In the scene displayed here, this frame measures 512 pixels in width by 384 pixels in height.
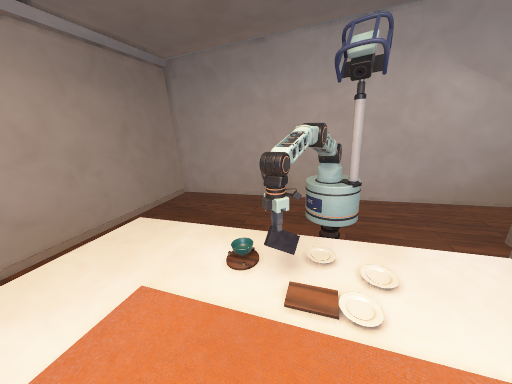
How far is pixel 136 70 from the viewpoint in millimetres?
3338

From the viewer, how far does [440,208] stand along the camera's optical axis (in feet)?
9.548

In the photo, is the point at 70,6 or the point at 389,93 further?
the point at 389,93

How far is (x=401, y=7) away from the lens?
253.7cm

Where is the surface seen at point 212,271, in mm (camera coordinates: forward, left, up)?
(796, 177, -323)

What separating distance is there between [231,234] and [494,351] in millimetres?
937

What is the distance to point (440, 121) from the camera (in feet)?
9.048

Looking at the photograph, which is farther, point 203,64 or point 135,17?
point 203,64

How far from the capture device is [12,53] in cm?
203.0

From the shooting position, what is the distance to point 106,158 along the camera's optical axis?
294.0 cm

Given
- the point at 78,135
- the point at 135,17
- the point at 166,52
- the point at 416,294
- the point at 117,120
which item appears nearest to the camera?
the point at 416,294

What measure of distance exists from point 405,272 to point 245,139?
3405 millimetres

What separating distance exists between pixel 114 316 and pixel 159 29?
3.495 meters

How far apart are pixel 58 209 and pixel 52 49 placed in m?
1.907

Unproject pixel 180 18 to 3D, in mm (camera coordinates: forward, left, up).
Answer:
(2494, 960, 2206)

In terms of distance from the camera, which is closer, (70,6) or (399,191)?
(70,6)

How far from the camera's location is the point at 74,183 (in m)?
2.577

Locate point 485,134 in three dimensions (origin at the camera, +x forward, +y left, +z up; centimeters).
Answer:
(264.8, -309.9, 77.6)

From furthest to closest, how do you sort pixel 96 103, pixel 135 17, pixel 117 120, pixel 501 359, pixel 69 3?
1. pixel 117 120
2. pixel 96 103
3. pixel 135 17
4. pixel 69 3
5. pixel 501 359

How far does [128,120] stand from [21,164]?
1489mm

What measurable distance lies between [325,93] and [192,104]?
8.226ft

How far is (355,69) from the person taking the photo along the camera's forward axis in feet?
3.095

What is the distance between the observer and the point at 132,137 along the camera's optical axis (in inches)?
130.66
